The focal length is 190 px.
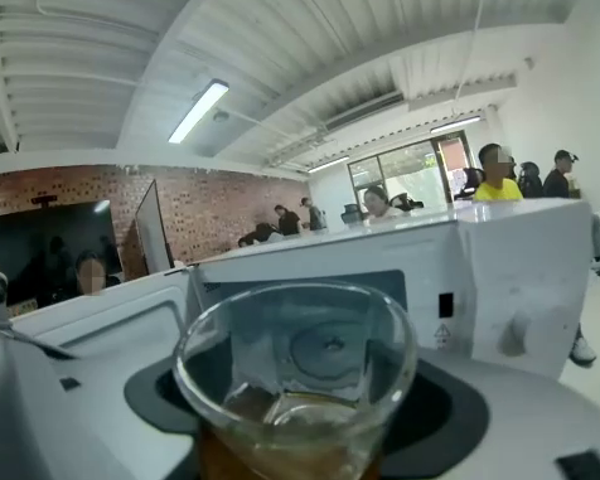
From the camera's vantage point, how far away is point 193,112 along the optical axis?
171.9cm

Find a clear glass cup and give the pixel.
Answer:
(291, 455)

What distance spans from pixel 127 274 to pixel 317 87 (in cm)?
351.3

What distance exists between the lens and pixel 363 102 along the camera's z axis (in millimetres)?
2968

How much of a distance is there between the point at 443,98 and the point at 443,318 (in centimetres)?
464.9

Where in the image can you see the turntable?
(329,353)

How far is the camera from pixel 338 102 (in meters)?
2.869

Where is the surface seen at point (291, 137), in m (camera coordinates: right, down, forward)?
(-0.170, -2.096, 3.617)

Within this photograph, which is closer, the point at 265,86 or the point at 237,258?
the point at 237,258

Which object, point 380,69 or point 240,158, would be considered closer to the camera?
point 380,69

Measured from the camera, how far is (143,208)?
180.6cm

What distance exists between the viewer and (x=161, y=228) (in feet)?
4.722

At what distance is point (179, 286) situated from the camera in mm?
256

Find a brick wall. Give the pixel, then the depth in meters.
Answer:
(213, 216), 3.253 meters

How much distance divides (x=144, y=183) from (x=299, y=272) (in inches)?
128.89

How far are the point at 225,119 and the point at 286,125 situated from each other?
4.857ft

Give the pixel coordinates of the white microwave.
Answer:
(509, 267)

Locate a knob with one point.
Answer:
[512,337]

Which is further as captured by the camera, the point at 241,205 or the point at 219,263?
the point at 241,205

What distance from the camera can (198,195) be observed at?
305.1 centimetres

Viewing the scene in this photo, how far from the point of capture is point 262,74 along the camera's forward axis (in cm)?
193.6

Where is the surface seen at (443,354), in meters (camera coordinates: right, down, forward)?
(0.125, 0.100, 0.128)
